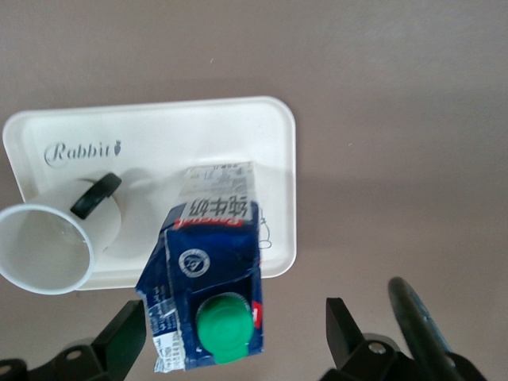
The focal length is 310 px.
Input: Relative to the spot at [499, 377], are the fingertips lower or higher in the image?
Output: The fingertips are higher in the image.
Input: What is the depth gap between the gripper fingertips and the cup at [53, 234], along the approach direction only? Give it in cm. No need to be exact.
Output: Around 18 cm to go.
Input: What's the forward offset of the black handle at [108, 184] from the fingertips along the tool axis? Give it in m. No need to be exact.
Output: 0.14 m along the approach axis.
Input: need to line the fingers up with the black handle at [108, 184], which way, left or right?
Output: Left, I think.
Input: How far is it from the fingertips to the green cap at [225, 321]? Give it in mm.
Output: That's about 11 mm.
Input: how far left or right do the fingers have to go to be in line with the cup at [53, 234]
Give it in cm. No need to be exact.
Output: Approximately 22 cm left.
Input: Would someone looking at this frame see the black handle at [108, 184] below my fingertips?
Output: No.
